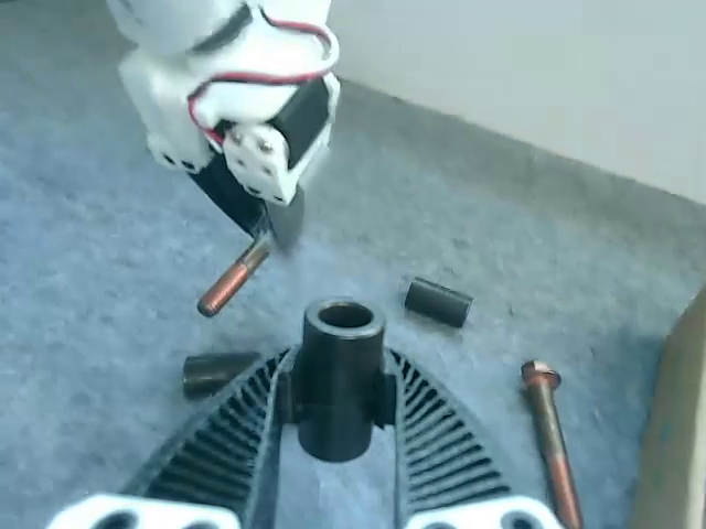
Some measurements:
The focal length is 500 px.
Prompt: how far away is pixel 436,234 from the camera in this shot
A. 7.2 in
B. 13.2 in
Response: B

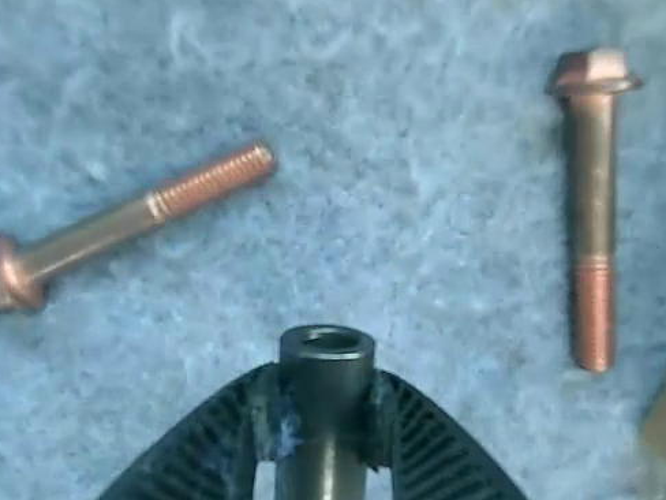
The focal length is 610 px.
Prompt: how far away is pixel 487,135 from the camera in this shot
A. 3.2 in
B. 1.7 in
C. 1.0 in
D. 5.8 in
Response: D

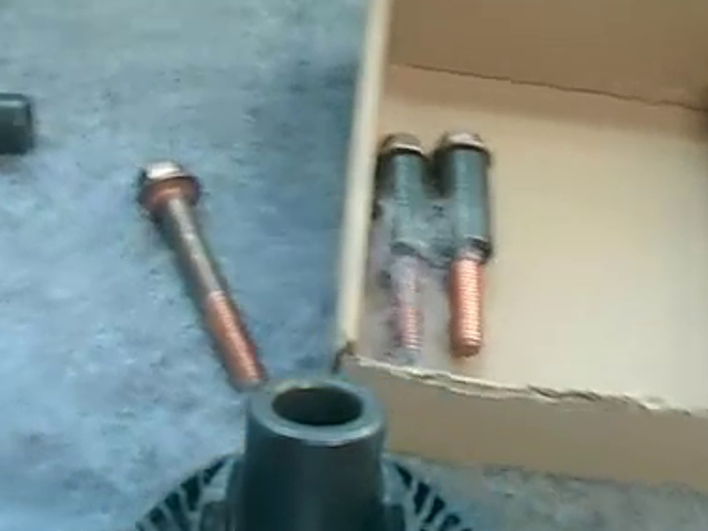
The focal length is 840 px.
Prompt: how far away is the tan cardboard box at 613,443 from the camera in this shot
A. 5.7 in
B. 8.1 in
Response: B

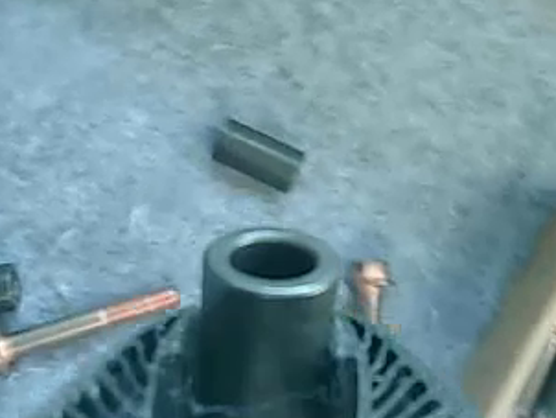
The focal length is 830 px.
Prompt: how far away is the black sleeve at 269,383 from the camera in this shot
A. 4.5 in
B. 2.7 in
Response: A

